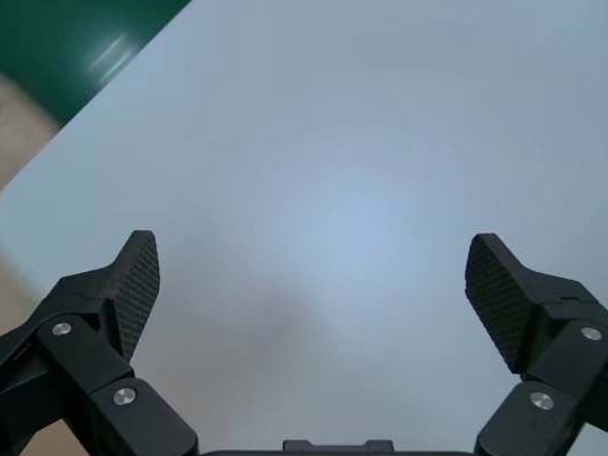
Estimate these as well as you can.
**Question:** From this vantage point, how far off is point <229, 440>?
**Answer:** The camera is 42.2 cm from point <229, 440>.

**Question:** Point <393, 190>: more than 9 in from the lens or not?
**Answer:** Yes

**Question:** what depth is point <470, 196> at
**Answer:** Around 45.0 cm.

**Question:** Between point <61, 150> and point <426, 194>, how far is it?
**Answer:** Approximately 31.6 cm.

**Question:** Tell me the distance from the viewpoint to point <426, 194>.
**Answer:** About 44.4 cm.

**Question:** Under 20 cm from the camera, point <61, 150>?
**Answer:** No

